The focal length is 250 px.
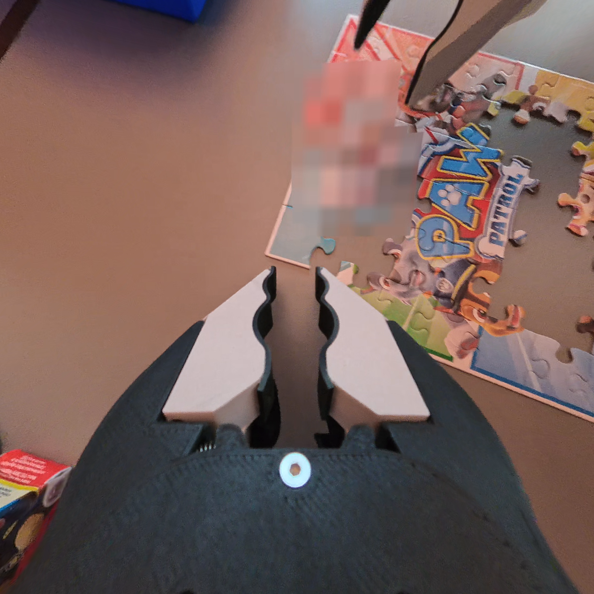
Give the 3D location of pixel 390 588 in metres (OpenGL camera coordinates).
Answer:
(0.014, -0.043, -0.036)

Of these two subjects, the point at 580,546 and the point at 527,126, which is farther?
the point at 527,126

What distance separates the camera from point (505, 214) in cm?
17.1

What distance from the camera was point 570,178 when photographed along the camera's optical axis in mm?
174

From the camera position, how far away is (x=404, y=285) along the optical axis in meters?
0.166

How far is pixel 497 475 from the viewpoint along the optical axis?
0.052 metres

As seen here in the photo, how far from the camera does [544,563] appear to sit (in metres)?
0.041

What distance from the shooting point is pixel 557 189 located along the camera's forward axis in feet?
0.567

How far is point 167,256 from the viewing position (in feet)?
0.567

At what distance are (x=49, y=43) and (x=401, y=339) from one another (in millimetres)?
346

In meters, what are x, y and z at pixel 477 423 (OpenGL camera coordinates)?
(0.044, -0.031, -0.061)

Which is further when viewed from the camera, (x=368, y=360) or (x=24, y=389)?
(x=24, y=389)

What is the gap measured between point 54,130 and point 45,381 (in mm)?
186

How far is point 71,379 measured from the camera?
0.162 m

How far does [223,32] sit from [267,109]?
0.081 meters

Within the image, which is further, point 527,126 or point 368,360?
point 527,126

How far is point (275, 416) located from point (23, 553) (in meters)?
0.147

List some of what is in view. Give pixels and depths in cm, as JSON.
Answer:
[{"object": "partly joined cartoon jigsaw puzzle", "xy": [456, 199], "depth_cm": 17.4}]
